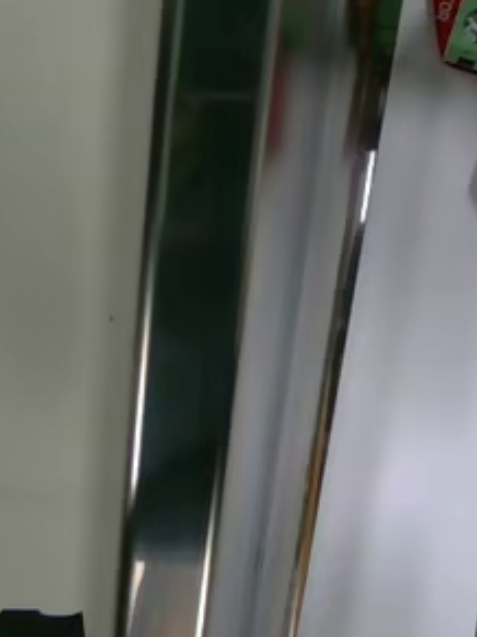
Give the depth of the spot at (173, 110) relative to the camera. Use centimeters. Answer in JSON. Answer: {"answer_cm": 8.2}
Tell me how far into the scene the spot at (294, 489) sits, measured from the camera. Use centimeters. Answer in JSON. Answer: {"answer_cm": 12.7}
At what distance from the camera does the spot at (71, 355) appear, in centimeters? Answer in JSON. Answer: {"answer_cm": 13.1}
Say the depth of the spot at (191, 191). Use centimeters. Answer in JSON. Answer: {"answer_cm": 8.5}
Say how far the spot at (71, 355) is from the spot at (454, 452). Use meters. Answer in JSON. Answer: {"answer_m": 0.058}
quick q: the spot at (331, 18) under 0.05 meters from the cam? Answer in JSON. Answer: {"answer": false}
